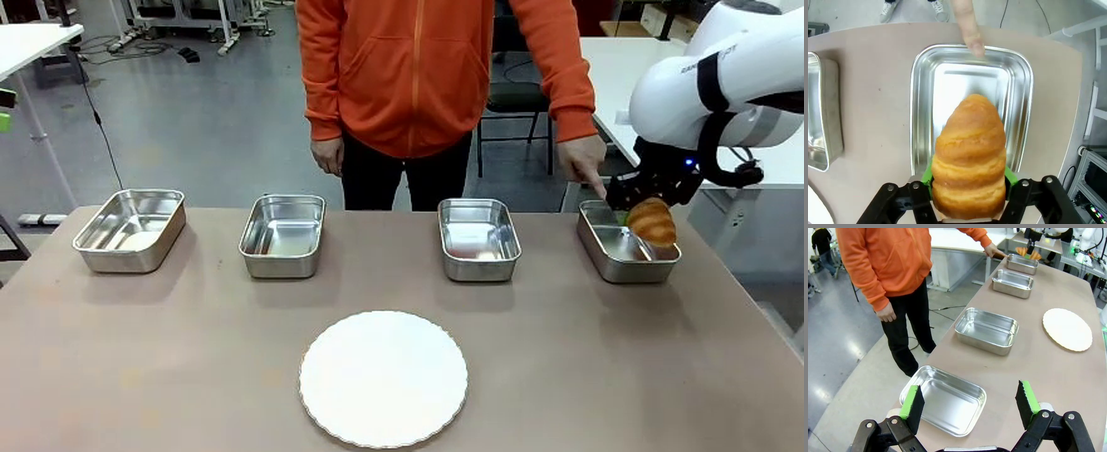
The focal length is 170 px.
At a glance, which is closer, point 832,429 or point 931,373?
point 931,373

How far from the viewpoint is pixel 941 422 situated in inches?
14.96

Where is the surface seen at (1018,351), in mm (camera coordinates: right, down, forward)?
(192, 28, 510)

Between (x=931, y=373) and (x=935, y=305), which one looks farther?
(x=935, y=305)

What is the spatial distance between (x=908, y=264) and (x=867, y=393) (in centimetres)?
120.0

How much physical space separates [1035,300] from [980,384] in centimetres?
47.6

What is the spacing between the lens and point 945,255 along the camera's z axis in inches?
70.51

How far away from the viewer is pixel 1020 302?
2.209 feet

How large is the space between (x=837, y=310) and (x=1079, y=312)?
290.0cm

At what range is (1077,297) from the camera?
0.703m

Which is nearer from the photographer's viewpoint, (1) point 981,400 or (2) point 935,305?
(1) point 981,400

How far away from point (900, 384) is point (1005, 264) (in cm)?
123.8

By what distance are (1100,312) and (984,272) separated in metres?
2.076

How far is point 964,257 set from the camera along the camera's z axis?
2.200 m

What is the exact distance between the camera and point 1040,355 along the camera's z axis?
49.4 centimetres

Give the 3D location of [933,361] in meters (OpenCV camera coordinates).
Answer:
(-0.070, 0.056, 0.498)

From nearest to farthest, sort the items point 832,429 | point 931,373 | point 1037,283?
point 931,373 < point 1037,283 < point 832,429

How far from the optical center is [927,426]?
0.375 metres

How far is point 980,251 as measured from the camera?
108.8 cm

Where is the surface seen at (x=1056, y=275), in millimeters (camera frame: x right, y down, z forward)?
(594, -401, 843)

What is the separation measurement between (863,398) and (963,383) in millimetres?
1301

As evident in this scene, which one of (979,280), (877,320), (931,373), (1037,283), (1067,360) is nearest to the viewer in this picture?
(931,373)

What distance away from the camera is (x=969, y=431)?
0.339 metres
